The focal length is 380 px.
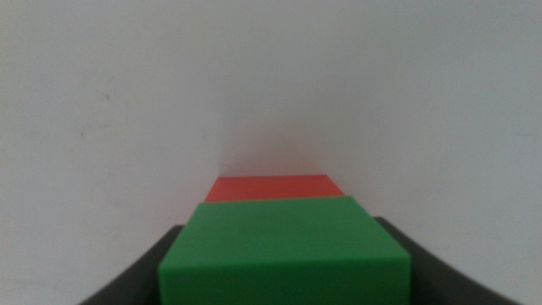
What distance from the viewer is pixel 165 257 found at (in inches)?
3.42

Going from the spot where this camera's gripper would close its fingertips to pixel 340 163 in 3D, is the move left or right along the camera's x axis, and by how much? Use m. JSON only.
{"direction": "right", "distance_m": 0.026}

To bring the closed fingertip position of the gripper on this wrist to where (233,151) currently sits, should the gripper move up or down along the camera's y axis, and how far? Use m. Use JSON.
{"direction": "up", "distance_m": 0.030}

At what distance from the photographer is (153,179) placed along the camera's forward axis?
17.5 centimetres

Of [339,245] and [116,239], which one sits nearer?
[339,245]

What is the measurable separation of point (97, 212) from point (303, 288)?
0.127m

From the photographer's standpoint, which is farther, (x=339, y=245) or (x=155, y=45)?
(x=155, y=45)

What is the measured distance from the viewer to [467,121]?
0.176 metres

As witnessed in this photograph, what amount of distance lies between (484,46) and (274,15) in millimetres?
95

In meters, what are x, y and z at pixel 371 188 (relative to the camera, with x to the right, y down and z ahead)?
(0.045, 0.016, 0.178)

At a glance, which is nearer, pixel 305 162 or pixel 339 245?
pixel 339 245

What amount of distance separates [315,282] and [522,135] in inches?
5.72

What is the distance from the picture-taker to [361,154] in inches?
6.91

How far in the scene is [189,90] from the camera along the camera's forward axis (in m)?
0.171

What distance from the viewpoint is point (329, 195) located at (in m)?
0.161

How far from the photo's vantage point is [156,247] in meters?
0.099

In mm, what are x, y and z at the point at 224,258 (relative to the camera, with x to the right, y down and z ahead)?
(-11, 23, 86)

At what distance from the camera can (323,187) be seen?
0.165 meters

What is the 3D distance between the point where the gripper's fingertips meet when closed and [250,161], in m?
0.062

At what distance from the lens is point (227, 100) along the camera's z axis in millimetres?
171

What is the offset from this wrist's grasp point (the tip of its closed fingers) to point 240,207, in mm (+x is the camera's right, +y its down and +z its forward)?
(-15, -11, 9)

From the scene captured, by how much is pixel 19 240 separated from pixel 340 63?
16.6cm

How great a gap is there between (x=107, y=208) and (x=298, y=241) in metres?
0.115

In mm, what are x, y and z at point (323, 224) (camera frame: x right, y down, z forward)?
(14, 20, 108)

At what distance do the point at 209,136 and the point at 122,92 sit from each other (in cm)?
4.3
